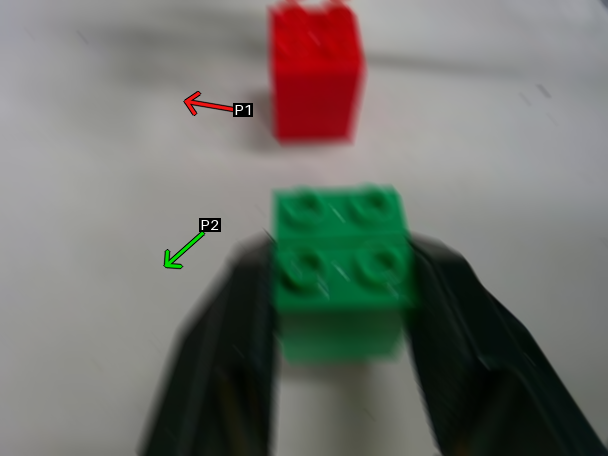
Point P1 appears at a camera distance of 15.6 cm.
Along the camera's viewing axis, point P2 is 12.1 cm out.
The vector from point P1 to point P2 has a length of 7.4 cm.
